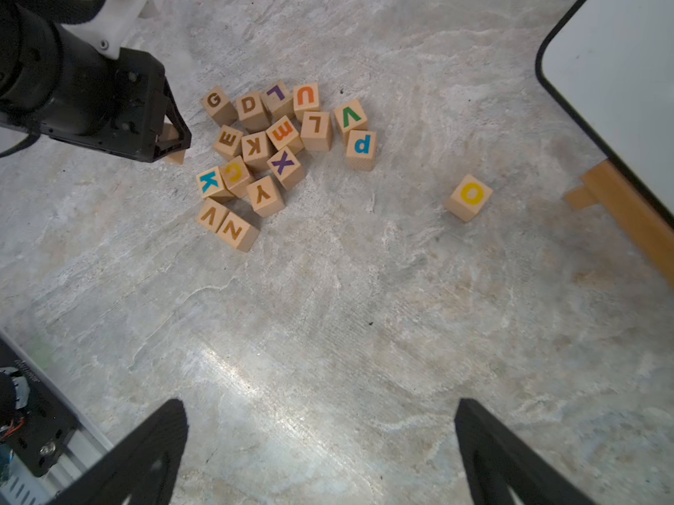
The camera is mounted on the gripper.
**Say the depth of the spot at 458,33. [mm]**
344 mm.

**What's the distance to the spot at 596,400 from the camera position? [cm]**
27.1 cm.

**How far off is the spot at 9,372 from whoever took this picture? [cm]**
33.1 cm.

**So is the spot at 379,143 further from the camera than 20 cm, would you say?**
Yes.

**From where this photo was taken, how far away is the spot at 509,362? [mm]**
284 mm.

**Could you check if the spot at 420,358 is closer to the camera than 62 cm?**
Yes.

